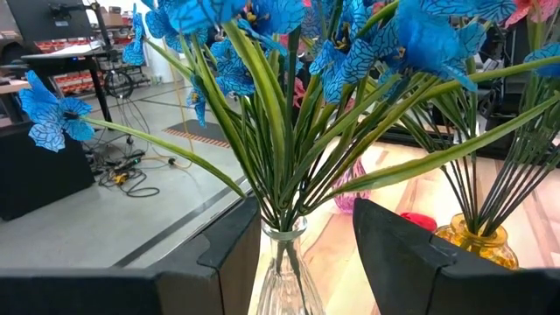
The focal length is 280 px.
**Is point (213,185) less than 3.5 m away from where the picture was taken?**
Yes

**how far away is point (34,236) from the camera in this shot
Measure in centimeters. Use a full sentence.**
The z-distance from the camera to point (34,236) is 174.4 cm.

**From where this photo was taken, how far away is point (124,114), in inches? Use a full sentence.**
The range from the camera to point (124,114) is 139.6 in.

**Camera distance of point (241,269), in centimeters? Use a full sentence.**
The range from the camera to point (241,269) is 7.5 cm.

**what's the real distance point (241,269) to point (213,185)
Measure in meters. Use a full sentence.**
The Euclidean distance from point (241,269) to point (213,185) measures 2.230 m.

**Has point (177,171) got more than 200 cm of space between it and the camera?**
Yes

